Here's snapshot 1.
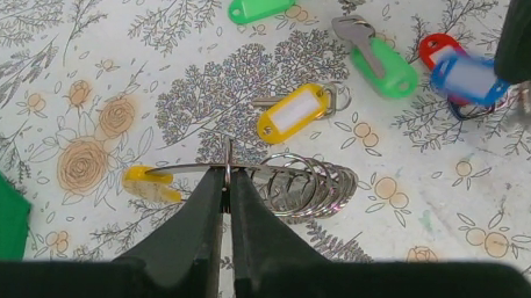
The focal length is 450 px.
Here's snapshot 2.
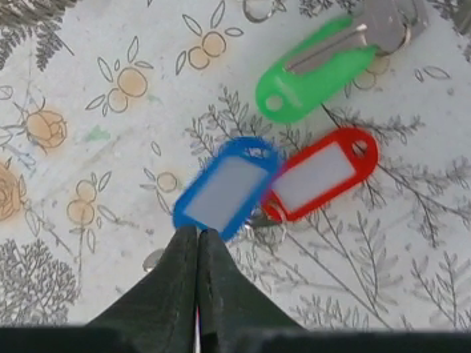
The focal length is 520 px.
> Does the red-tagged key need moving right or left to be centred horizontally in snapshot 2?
left
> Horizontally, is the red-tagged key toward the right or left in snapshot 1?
right
